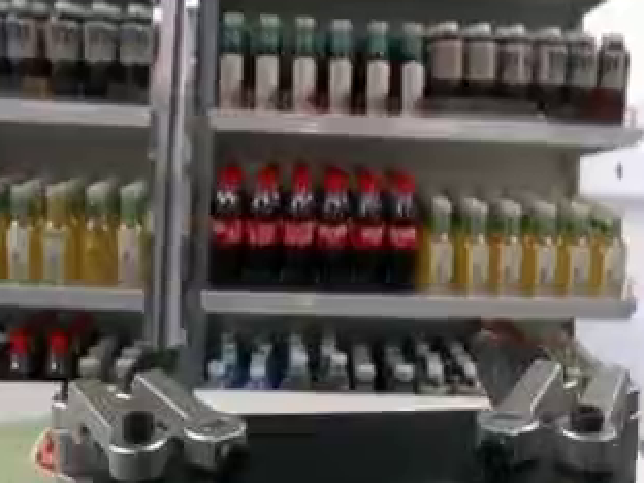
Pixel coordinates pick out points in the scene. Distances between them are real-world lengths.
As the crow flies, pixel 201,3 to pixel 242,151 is 0.4 metres.
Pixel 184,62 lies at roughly 1.2 metres from the camera.
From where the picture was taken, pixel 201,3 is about 1.3 metres away.
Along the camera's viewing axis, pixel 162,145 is 1.2 metres out.
